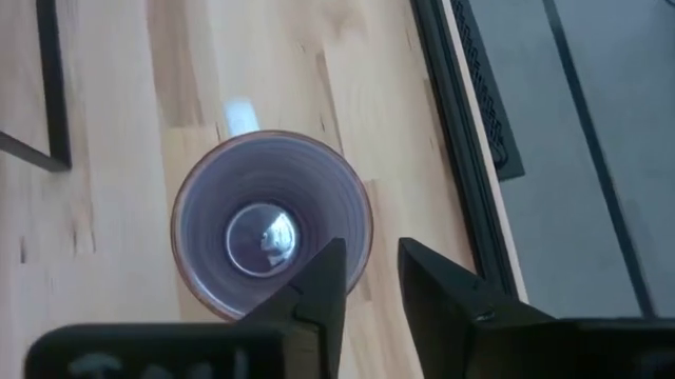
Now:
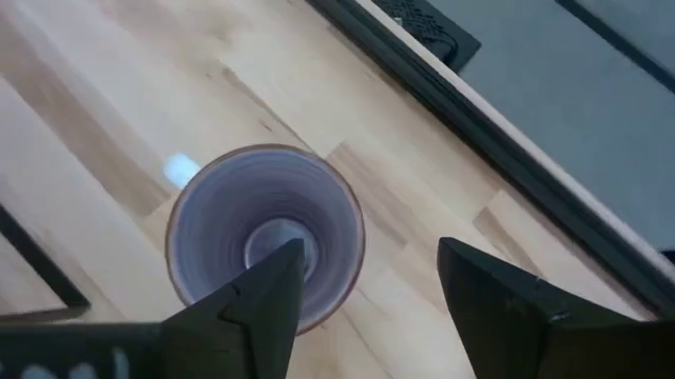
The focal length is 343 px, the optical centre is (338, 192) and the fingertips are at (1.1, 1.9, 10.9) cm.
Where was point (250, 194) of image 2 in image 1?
[279, 174]
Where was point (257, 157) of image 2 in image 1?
[310, 151]
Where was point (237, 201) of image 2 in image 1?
[264, 173]
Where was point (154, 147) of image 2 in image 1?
[221, 80]
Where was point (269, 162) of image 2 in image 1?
[314, 160]
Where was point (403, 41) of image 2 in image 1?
[476, 129]
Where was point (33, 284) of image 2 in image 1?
[34, 115]
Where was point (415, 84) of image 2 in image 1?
[463, 171]
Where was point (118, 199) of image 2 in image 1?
[160, 100]
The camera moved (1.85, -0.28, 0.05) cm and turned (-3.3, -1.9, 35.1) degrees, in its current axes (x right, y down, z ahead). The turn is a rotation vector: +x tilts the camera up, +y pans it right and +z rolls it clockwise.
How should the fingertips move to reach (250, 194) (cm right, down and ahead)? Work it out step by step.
Match in image 1: (279, 174)
Lens distortion: small
With the camera's turn undone = (279, 174) rotated by (3.3, 1.9, -35.1) degrees = (284, 189)
Disparity in x = 284 − 250 = 34 px
Pixels from centre = 284 − 338 = -54 px
Depth = (focal length × move right − pixels from centre × move ahead) / disparity = (343 × 1.85 − (-54) × 0.05) / 34 = (634.55 − (-2.7)) / 34 = 637.25 / 34 = 18.7 cm
Right of the camera = (x − centre x) × depth / focal length = (250 − 338) × 18.7 / 343 = -4.8 cm
Down from the camera = (y − centre y) × depth / focal length = (194 − 192) × 18.7 / 343 = 0.1 cm
Offset = (right, down, depth) − fingertips = (-4.8, 0.1, 18.7) − (1.1, 1.9, 10.9) = (-5.9, -1.8, 7.8) cm
Would the fingertips close on that exact spot? no
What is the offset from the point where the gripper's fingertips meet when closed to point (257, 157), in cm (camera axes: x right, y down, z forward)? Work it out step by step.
Match in image 1: (310, 151)
Lens distortion: small
With the camera's turn undone = (310, 151) rotated by (3.3, 1.9, -35.1) degrees = (296, 153)
Disparity in x = 296 − 257 = 39 px
Pixels from centre = 296 − 338 = -42 px
Depth = (focal length × move right − pixels from centre × move ahead) / disparity = (343 × 1.85 − (-42) × 0.05) / 39 = (634.55 − (-2.1)) / 39 = 636.65 / 39 = 16.3 cm
Right of the camera = (x − centre x) × depth / focal length = (257 − 338) × 16.3 / 343 = -3.8 cm
Down from the camera = (y − centre y) × depth / focal length = (157 − 192) × 16.3 / 343 = -1.7 cm
Offset = (right, down, depth) − fingertips = (-3.8, -1.7, 16.3) − (1.1, 1.9, 10.9) = (-4.9, -3.6, 5.4) cm
Would the fingertips close on that exact spot? no
